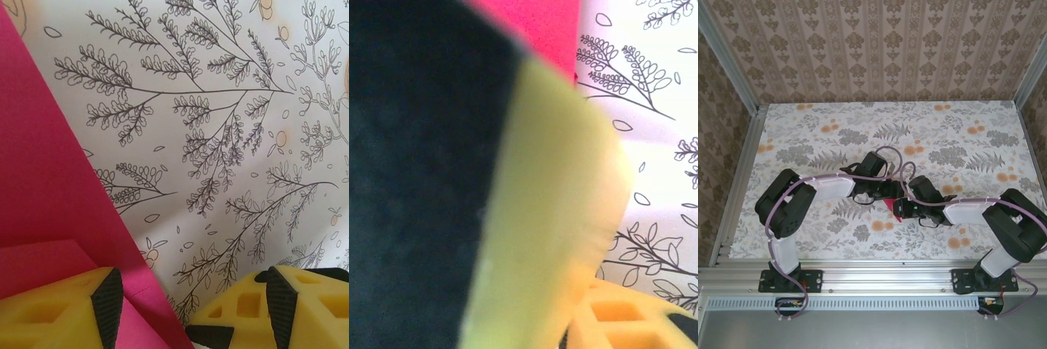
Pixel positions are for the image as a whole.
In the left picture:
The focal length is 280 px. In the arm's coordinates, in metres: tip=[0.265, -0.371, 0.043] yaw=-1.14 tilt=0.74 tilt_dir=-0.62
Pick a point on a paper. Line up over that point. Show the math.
Paper: pixel (19, 160)
Going straight down, the gripper lands at: (153, 255)
Gap right in the picture ~ -0.046 m
Gap up in the picture ~ 0.041 m
Picture right, in the arm's axes = (cos(yaw), sin(yaw)) = (cos(-1.14), sin(-1.14)) = (0.418, -0.909)
Picture up, in the arm's axes = (-sin(yaw), cos(yaw)) = (0.909, 0.418)
Move = gap right * picture right + gap up * picture up = -0.046 * (0.418, -0.909) + 0.041 * (0.909, 0.418) = (0.018, 0.059) m
Target = tip + move = (0.265, -0.371) + (0.018, 0.059) = (0.283, -0.312) m
Distance to move = sqrt(0.018**2 + 0.059**2) = 0.062 m
Lined up to begin with (within 0.02 m)? 0.062 >= 0.02, so no
